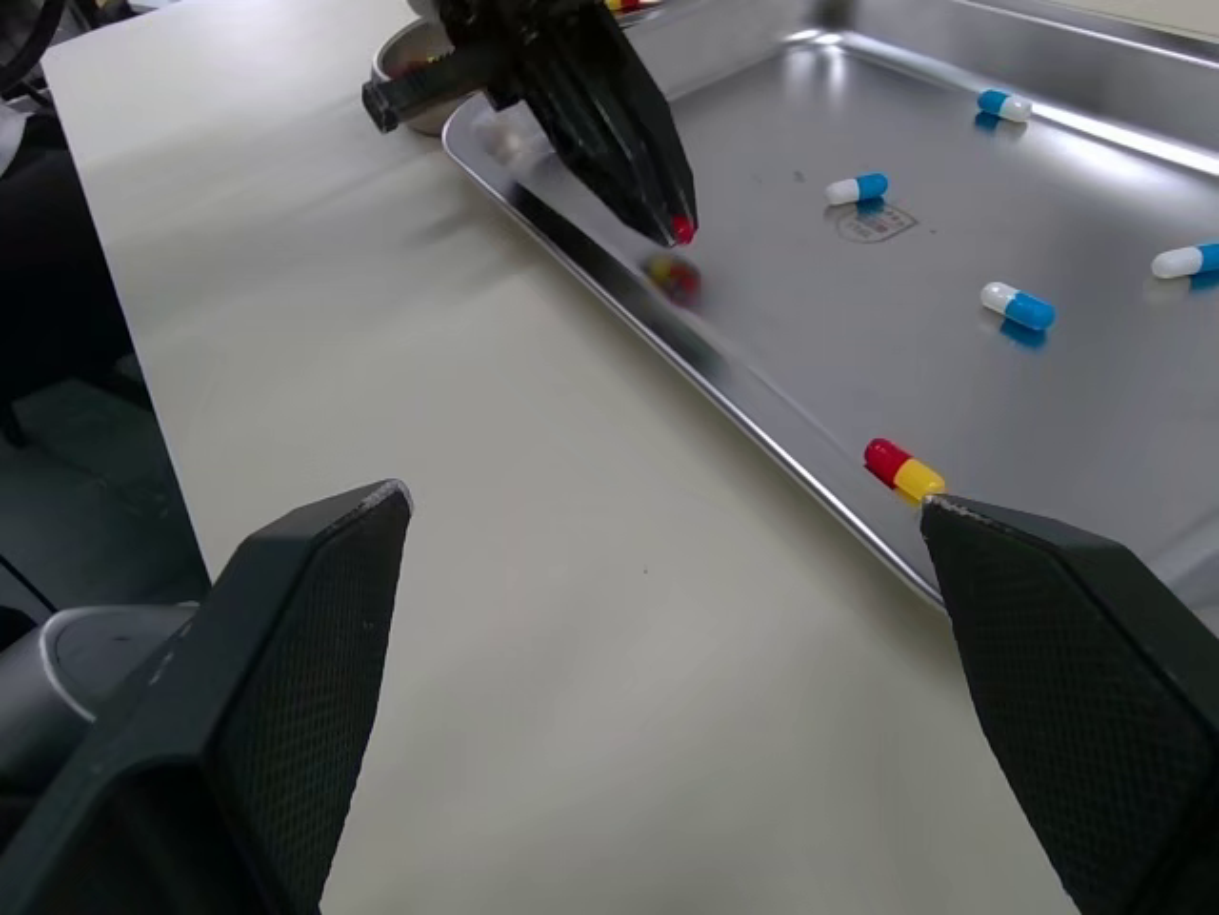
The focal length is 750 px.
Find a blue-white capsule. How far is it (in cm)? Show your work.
Location: (1018, 305)
Endpoints: (983, 288), (1051, 322)
Apparent span = √((1051 − 983)² + (322 − 288)²) = 76 px
Actual span ≈ 2.0 cm
Distance = focal length × actual span ÷ apparent span = 750 × 2.0 ÷ 76 = 19.7 cm
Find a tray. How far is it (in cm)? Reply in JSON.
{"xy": [835, 328], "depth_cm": 21.1}
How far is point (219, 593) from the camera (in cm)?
6.6
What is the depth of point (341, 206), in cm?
31.3
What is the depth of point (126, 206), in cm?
35.1
